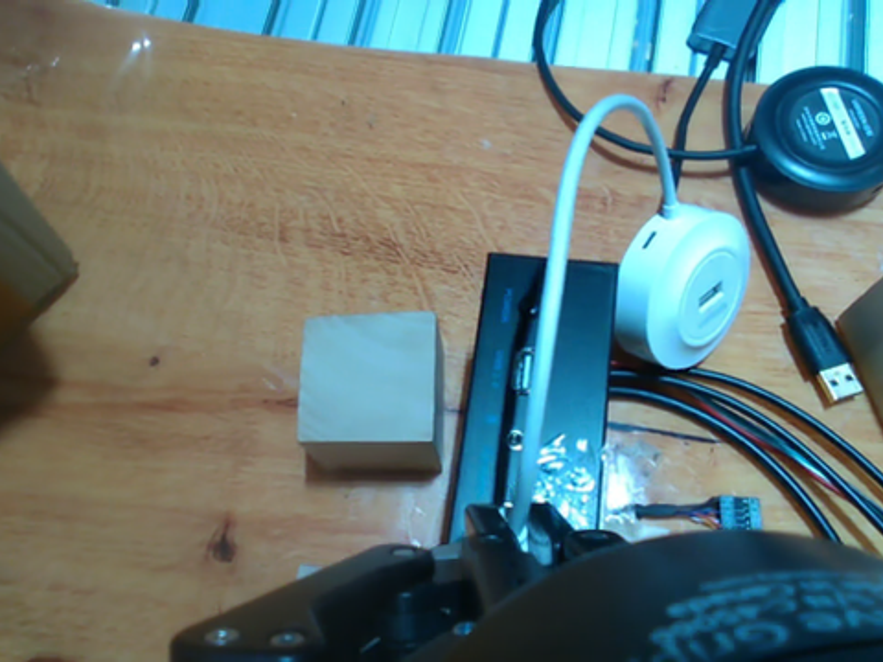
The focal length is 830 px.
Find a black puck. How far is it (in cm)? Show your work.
Location: (830, 131)
Edge pixels: (811, 211), (847, 70)
Size in pixels = sqrt((847 - 811)**2 + (211 - 70)**2) = 146 px
Physical size ~ 6.0 cm
Depth = focal length * physical size / size in pixels = 830 * 6.0 / 146 = 34.1 cm
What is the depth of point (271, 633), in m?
0.105
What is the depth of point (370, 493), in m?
0.328
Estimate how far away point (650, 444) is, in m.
0.321
